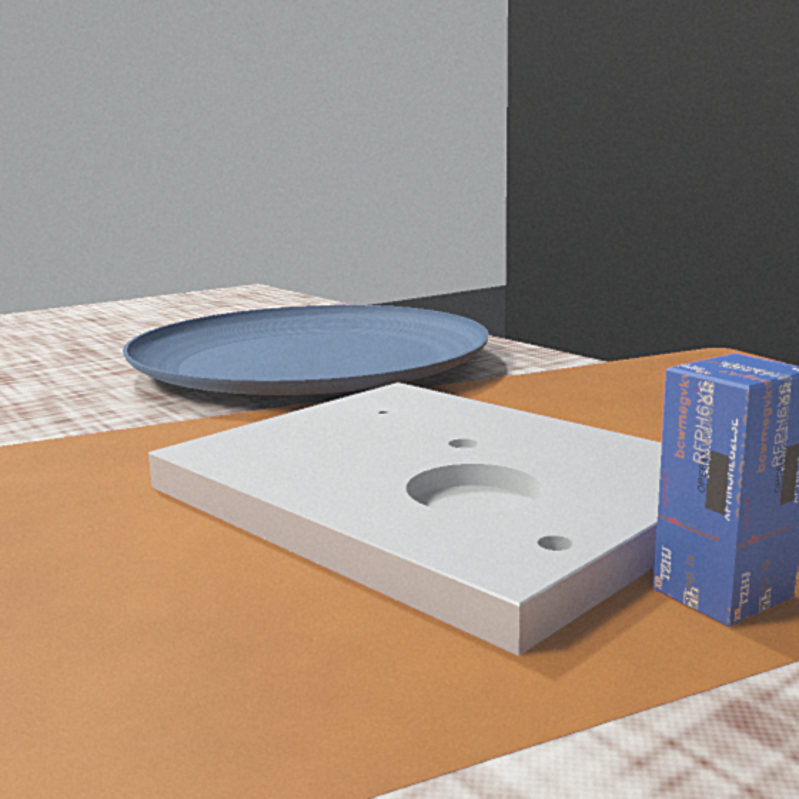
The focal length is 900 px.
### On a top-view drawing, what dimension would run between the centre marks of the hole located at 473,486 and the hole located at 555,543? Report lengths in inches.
1.8 inches

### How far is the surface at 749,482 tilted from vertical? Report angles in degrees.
0 degrees

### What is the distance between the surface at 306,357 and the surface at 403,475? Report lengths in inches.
9.1 inches

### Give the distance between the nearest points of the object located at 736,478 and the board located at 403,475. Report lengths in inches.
0.3 inches

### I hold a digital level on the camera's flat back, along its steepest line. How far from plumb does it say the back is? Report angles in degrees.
16 degrees

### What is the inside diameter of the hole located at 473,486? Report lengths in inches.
1.7 inches

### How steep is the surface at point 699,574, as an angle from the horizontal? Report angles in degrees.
90 degrees

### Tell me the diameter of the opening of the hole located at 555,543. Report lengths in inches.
0.4 inches

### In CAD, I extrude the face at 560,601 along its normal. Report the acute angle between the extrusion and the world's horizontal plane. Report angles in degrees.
0 degrees

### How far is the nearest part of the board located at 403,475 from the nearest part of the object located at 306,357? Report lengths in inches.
0.4 inches

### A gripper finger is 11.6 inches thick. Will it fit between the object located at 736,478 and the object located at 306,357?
no

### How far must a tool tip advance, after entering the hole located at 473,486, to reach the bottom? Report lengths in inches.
0.3 inches

